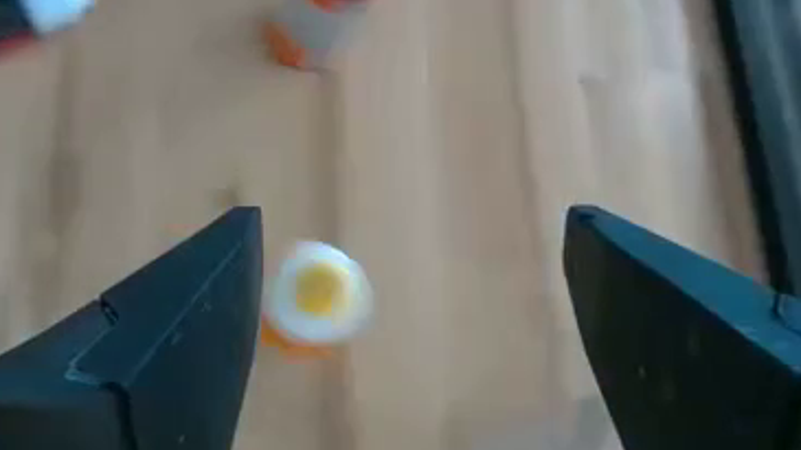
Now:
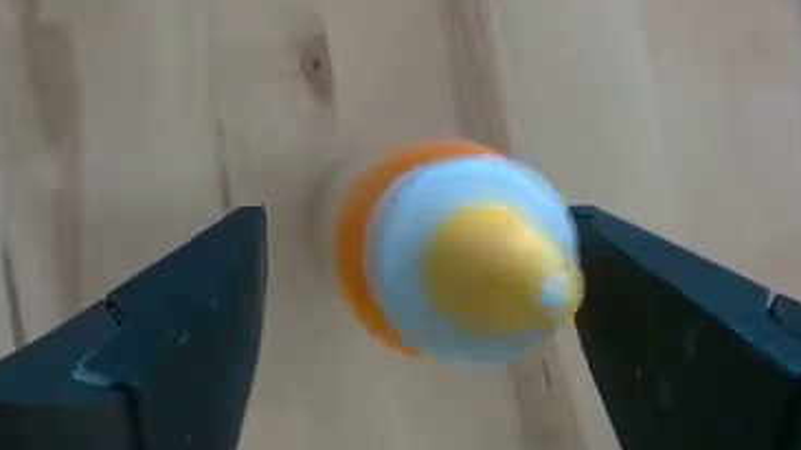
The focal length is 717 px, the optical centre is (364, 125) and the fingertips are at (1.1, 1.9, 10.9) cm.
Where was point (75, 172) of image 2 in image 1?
[66, 250]
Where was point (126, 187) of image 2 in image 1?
[98, 263]
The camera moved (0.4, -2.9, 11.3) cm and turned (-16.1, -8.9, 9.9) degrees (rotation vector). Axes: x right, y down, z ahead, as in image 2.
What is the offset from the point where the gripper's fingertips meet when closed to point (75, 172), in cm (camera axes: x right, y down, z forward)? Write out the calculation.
Match in image 1: (66, 250)
Lens distortion: small
With the camera's turn undone = (66, 250) rotated by (16.1, 8.9, -9.9) degrees = (201, 83)
Disparity in x = 201 - 75 = 126 px
Pixels from centre = 201 - 364 = -163 px
Depth = (focal length * move right - pixels from centre * move ahead) / disparity = (717 * 0.4 - (-163) * 11.3) / 126 = (286.8 - (-1841.9)) / 126 = 2128.7 / 126 = 16.9 cm
Right of the camera = (x - centre x) * depth / focal length = (75 - 364) * 16.9 / 717 = -6.8 cm
Down from the camera = (y - centre y) * depth / focal length = (172 - 125) * 16.9 / 717 = 1.1 cm
From the fingertips = (right, down, depth) - fingertips = (-6.8, 1.1, 16.9) - (1.1, 1.9, 10.9) = (-7.9, -0.8, 6.0) cm
Between the fingers? no
